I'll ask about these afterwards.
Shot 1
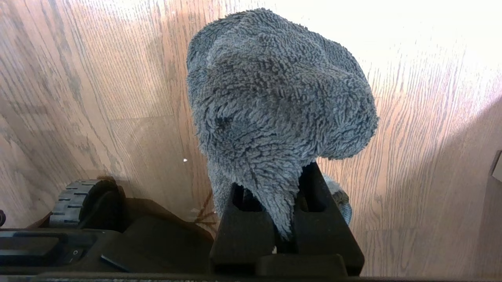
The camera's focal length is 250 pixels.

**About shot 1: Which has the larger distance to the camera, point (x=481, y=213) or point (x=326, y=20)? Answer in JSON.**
{"result": "point (x=481, y=213)"}

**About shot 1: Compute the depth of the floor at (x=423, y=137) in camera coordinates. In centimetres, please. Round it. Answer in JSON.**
{"result_cm": 49}

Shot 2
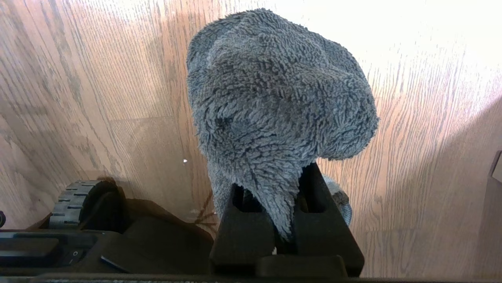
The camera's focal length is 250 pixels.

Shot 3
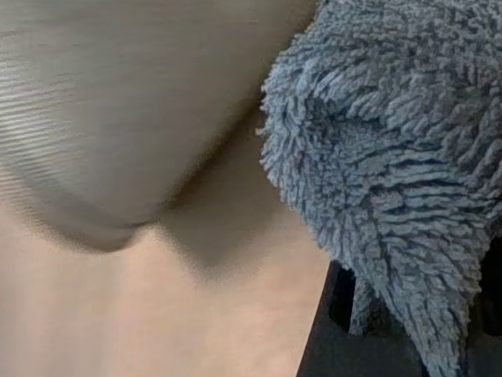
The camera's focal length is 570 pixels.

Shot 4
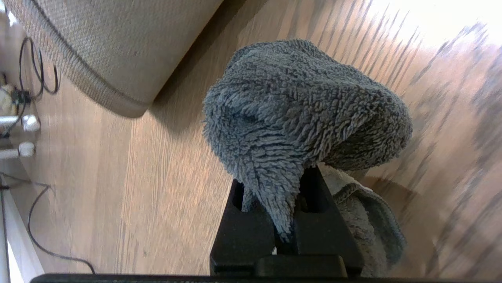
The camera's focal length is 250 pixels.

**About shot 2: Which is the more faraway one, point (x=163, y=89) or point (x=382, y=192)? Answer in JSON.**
{"result": "point (x=382, y=192)"}

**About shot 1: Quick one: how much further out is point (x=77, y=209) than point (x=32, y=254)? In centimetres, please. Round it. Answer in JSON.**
{"result_cm": 9}

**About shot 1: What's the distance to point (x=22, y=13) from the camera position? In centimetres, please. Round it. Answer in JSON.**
{"result_cm": 39}

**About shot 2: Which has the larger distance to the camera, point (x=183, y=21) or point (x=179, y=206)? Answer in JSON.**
{"result": "point (x=179, y=206)"}

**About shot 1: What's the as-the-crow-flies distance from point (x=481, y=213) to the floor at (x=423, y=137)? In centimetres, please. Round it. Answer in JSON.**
{"result_cm": 25}

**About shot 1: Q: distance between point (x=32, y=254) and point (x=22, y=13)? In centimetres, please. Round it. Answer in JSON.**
{"result_cm": 36}

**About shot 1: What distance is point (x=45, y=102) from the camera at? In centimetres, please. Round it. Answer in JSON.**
{"result_cm": 46}

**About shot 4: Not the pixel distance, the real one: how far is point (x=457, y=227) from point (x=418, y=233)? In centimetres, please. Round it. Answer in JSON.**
{"result_cm": 3}

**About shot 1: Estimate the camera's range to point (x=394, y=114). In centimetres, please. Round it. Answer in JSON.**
{"result_cm": 47}

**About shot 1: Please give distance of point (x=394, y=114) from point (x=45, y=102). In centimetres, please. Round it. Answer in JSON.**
{"result_cm": 64}

